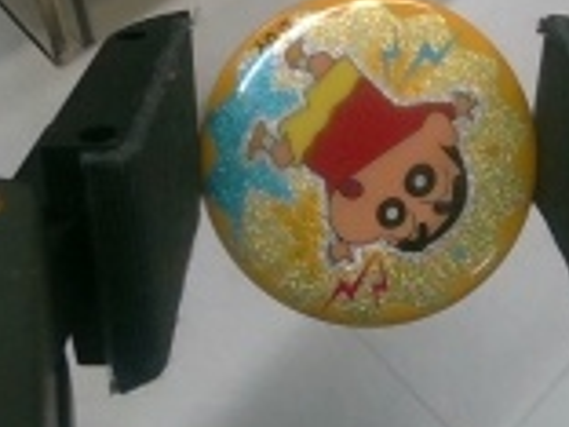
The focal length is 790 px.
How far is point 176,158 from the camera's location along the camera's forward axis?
9.6 cm

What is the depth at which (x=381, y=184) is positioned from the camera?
103 millimetres

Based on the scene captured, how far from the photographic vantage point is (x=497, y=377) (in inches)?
6.34

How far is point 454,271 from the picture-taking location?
0.347 feet

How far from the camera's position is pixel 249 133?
103 mm

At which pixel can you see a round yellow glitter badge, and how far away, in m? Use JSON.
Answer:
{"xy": [366, 158], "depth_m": 0.102}

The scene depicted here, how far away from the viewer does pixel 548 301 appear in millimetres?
169

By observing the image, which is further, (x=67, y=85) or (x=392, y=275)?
(x=67, y=85)

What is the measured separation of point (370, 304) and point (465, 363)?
6.5 cm

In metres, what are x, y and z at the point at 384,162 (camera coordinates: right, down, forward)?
(0.013, -0.007, 0.102)

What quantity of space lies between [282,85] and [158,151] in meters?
0.02

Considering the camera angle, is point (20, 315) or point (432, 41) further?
point (432, 41)

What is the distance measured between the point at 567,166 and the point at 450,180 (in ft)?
0.05

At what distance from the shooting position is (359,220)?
0.10 metres

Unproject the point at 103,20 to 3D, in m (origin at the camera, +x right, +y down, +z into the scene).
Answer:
(-0.034, -0.037, 0.149)

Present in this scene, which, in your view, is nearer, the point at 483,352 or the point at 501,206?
the point at 501,206

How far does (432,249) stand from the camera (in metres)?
0.10

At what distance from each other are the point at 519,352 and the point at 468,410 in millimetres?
17
